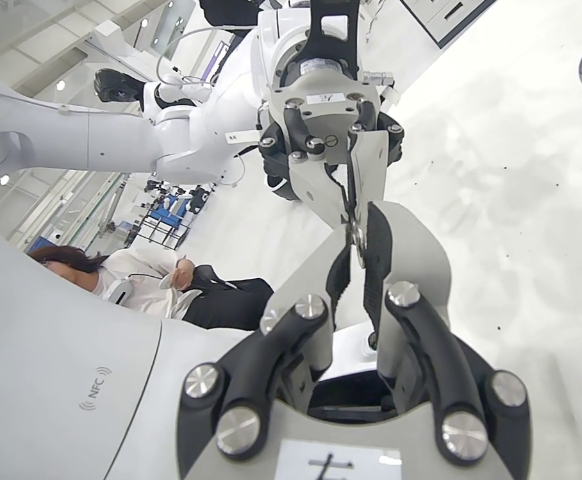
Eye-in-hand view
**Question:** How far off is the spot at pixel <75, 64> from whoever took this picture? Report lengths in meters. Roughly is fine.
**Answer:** 4.3

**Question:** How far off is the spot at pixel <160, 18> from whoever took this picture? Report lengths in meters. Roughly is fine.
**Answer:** 5.1

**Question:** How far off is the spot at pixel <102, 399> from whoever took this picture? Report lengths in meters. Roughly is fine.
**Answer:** 0.3

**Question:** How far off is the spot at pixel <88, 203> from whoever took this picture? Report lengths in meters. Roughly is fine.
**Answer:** 4.9

